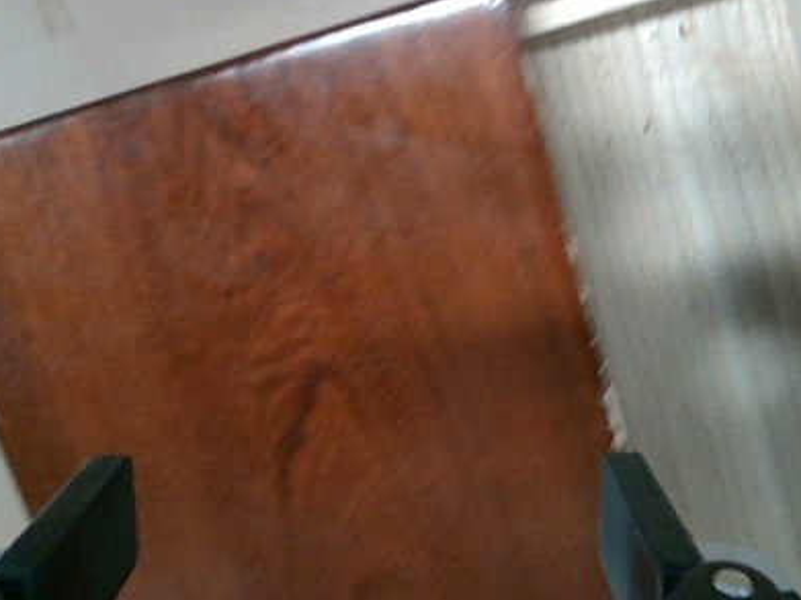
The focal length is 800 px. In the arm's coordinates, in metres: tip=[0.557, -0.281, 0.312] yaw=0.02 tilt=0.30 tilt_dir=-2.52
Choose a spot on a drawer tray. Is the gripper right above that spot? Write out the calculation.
Drawer tray: pixel (744, 234)
Spot straight below the gripper: (471, 283)
Error right in the picture: about 0.100 m
Error up in the picture: about -0.006 m (as if seen from straight overhead; perspective puts the point's pixel above the landing spot)
Picture right, in the arm's axes = (cos(yaw), sin(yaw)) = (cos(0.02), sin(0.02)) = (1.000, 0.020)
Picture up, in the arm's axes = (-sin(yaw), cos(yaw)) = (-0.020, 1.000)
Move = error right * picture right + error up * picture up = 0.100 * (1.000, 0.020) + (-0.006) * (-0.020, 1.000) = (0.100, -0.004) m
Target = tip + move = (0.557, -0.281) + (0.100, -0.004) = (0.657, -0.285) m
Distance to move = sqrt(0.100^2 + (-0.004)^2) = 0.100 m
Lined up (within 0.02 m)? 0.100 >= 0.02, so no
